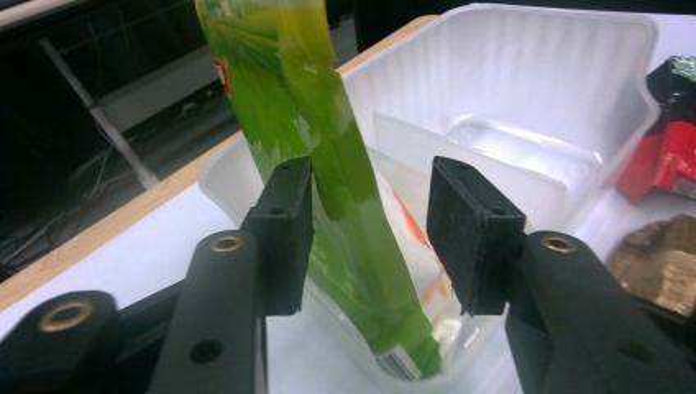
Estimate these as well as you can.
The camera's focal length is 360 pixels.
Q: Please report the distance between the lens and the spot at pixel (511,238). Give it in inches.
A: ~3.0 inches
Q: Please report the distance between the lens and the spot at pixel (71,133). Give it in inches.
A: ~56.0 inches
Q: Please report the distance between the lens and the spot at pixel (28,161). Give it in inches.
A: ~48.0 inches
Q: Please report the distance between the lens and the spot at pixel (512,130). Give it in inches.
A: ~11.5 inches
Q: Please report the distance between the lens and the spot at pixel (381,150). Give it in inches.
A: ~10.0 inches
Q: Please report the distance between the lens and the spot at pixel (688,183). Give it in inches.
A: ~7.7 inches
